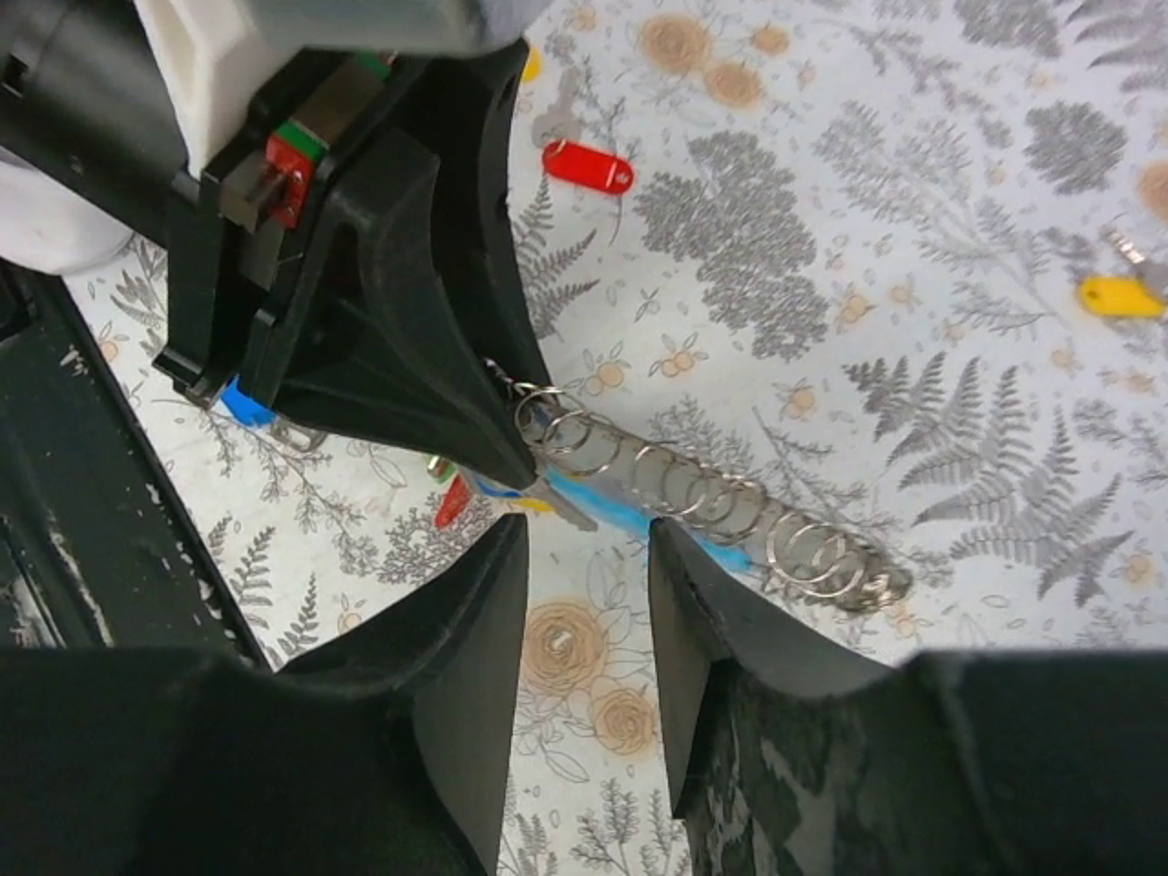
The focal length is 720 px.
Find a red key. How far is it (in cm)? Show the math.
Location: (573, 163)
Endpoints: (542, 152), (632, 182)
Span in the image = sqrt((632 - 542)**2 + (182 - 152)**2) = 95 px
Actual span ~ 4.9 cm
Distance = focal length * actual span / span in the image = 720 * 4.9 / 95 = 37.1 cm
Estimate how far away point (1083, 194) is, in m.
0.384
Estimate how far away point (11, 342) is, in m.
0.326
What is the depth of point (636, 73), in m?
0.384
